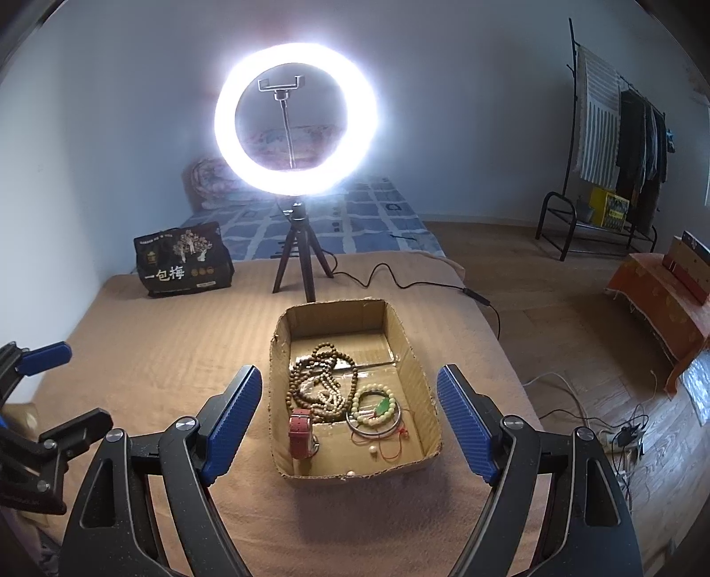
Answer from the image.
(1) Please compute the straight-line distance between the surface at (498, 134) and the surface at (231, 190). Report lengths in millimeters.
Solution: 1665
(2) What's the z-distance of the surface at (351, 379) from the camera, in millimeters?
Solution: 374
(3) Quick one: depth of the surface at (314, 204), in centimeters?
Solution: 109.2
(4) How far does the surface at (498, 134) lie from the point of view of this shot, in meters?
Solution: 1.387
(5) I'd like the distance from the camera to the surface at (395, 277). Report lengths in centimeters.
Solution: 59.7
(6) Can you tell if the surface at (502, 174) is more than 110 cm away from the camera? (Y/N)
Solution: Y
